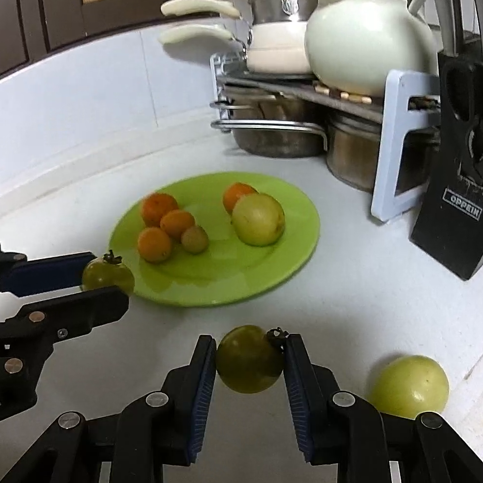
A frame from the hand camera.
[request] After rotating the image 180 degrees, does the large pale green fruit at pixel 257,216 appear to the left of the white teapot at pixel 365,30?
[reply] no
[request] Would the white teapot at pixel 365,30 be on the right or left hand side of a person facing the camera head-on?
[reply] left
